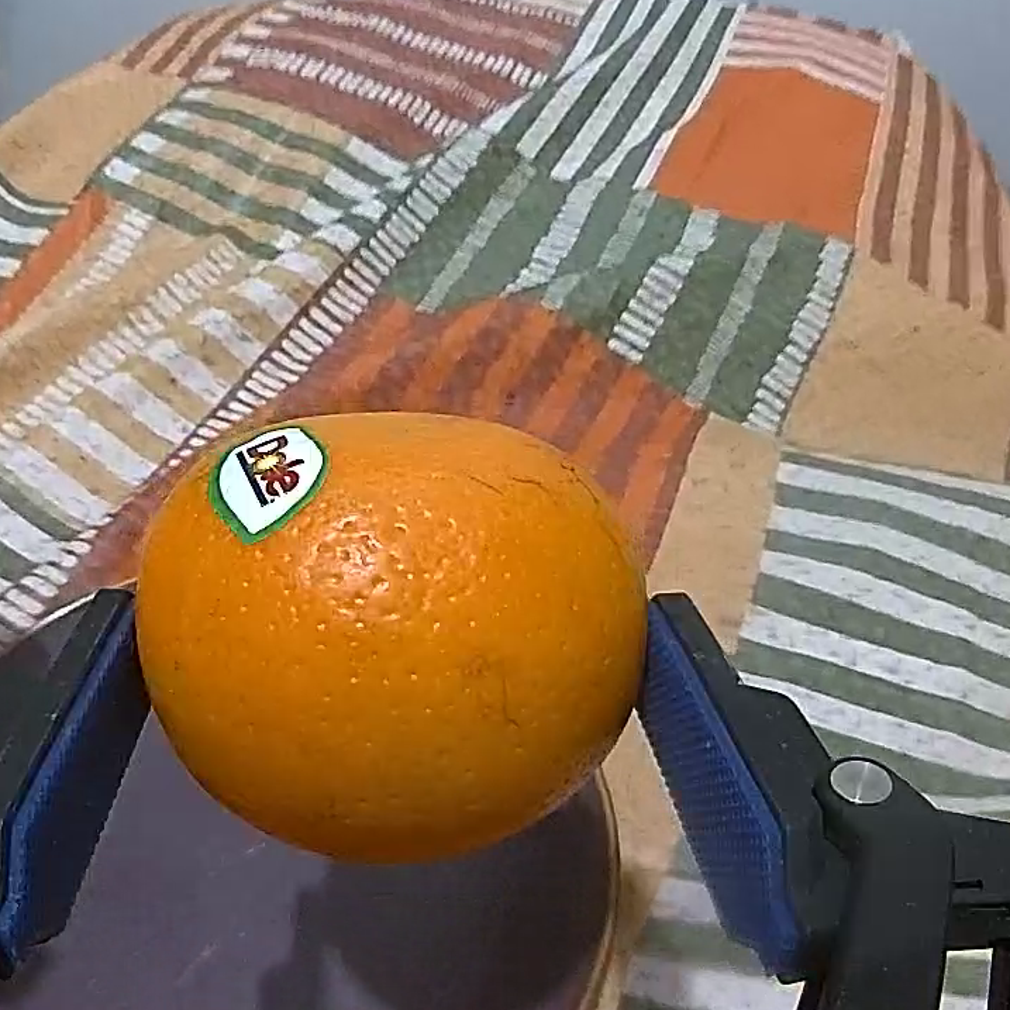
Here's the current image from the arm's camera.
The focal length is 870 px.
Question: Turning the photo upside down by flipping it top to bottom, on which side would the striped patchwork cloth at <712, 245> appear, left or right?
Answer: right

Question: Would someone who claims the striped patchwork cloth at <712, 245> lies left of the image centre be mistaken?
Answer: yes

